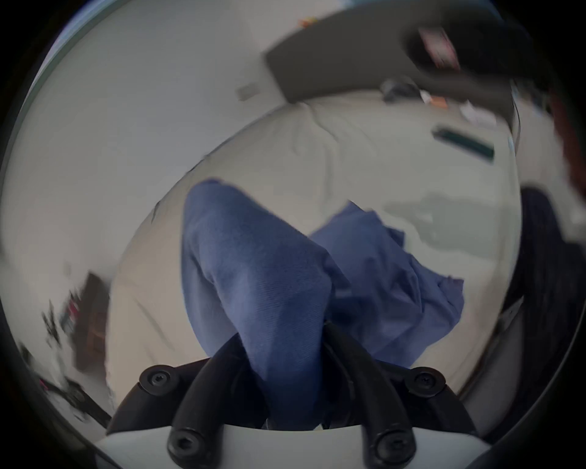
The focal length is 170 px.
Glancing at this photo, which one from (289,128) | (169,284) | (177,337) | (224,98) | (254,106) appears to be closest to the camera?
(177,337)

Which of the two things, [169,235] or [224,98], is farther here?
[224,98]

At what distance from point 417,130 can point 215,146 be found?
1.240 metres

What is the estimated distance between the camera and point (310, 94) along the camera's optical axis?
0.860 meters

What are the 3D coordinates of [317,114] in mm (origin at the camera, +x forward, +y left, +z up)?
(596, -99, 497)

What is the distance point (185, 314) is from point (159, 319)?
122mm

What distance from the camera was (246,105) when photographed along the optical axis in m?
1.056

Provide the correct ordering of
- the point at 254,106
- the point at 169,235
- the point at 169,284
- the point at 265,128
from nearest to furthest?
1. the point at 169,284
2. the point at 169,235
3. the point at 265,128
4. the point at 254,106

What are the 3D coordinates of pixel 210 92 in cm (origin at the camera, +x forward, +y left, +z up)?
(85.9, 58.8, 100.5)

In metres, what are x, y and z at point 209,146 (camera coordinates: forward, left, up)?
(1.073, 0.612, 0.650)

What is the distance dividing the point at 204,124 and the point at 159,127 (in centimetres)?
33.3

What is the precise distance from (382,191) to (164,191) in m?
1.351

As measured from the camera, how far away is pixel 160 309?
0.322 metres

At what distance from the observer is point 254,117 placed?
3.751ft

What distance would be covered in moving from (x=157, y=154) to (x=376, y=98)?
132.5 cm

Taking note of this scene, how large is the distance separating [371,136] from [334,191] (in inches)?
8.33

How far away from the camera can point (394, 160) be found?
27.8 centimetres

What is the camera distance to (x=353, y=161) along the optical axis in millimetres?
322

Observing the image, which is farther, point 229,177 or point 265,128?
point 265,128

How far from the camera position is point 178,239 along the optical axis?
0.464 m

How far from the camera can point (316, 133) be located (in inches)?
18.61

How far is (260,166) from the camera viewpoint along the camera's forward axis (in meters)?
0.480

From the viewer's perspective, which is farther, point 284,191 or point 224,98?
point 224,98
